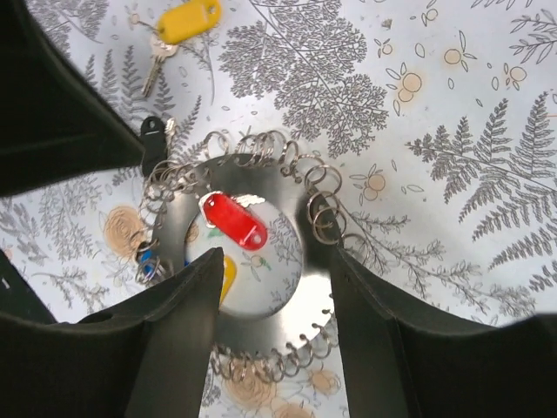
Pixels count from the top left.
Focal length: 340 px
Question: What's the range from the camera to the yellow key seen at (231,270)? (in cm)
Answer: Its depth is about 23.8 centimeters.

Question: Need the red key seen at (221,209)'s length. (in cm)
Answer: Probably 5.3 centimeters.

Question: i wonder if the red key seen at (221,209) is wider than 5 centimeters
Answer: No

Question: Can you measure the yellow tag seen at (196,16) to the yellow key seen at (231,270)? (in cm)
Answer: It's about 17.4 centimeters.

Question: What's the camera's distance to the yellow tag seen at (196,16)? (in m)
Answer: I'd estimate 0.229 meters.

